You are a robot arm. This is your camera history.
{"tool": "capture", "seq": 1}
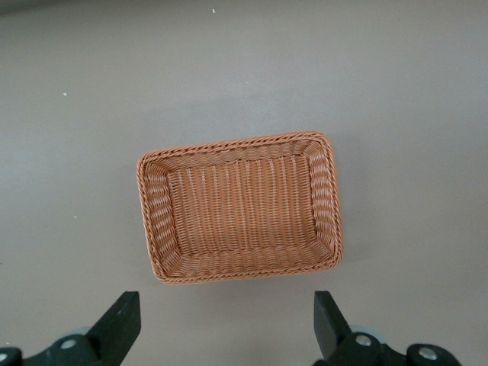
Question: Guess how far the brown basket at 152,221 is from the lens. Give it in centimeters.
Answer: 53.1

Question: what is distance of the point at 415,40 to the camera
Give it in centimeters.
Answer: 53.5

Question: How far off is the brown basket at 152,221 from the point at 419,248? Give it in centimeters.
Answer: 50.6

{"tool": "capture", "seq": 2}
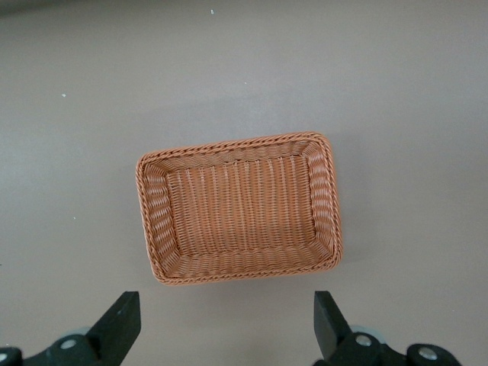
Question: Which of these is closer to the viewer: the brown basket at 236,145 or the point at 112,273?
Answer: brown basket at 236,145

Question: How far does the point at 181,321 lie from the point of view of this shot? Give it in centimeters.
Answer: 60.4

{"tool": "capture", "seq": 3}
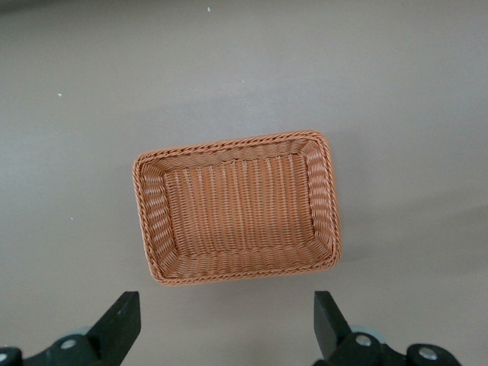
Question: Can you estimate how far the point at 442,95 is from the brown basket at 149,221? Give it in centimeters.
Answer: 58.1

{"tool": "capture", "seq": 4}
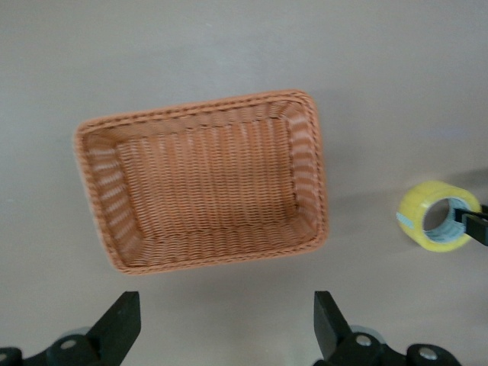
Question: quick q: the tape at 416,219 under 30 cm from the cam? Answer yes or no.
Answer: No

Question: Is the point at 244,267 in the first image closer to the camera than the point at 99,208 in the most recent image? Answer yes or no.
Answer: No

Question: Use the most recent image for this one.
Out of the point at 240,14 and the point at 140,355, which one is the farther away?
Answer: point at 140,355

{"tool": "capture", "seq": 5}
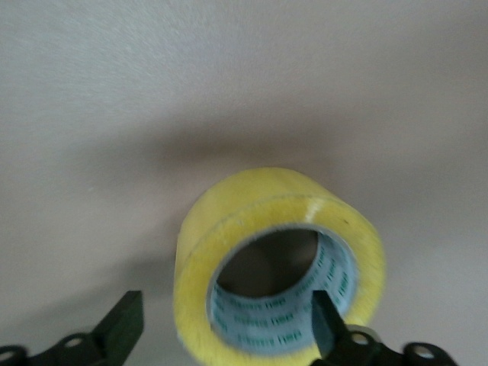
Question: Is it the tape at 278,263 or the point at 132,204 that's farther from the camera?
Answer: tape at 278,263

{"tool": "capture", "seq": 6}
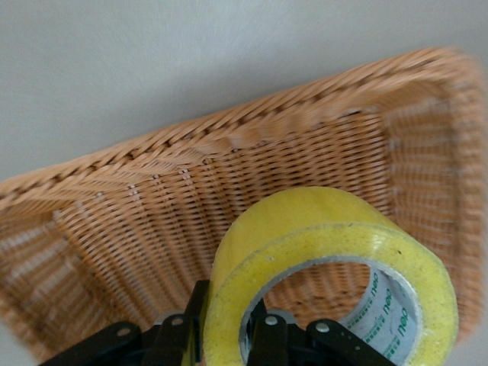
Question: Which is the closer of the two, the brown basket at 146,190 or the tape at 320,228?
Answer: tape

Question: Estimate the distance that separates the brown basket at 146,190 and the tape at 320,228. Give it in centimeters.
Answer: 16.6

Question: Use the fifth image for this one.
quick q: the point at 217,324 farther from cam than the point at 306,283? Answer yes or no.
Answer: No

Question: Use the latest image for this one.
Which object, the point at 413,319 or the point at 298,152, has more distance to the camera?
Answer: point at 298,152

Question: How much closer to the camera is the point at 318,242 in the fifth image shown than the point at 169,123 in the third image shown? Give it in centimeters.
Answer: 37.0

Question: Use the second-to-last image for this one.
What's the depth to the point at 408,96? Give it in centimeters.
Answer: 18.1

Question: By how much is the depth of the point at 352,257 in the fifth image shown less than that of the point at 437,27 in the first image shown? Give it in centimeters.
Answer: 37.9

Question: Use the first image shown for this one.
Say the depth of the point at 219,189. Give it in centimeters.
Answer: 57.2

